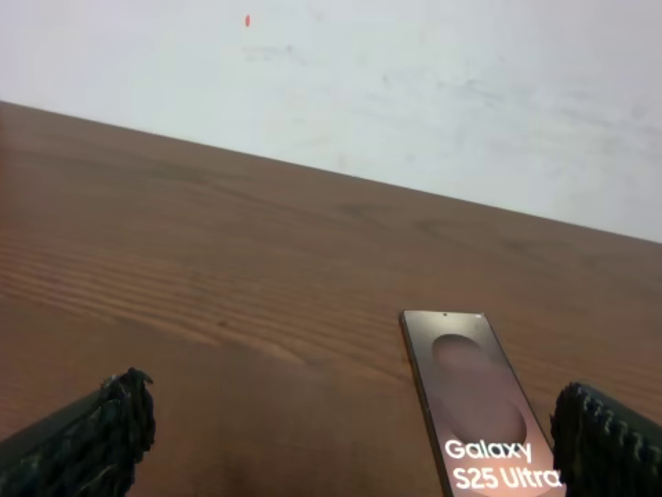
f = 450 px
Depth-wise, of the pale wall at [464, 95] and the spot at [24, 218], the nearer is the spot at [24, 218].
The distance from the camera to the spot at [557, 185] is fifty-eight centimetres.
In camera coordinates, the spot at [53, 76] has a depth of sixty-one centimetres.
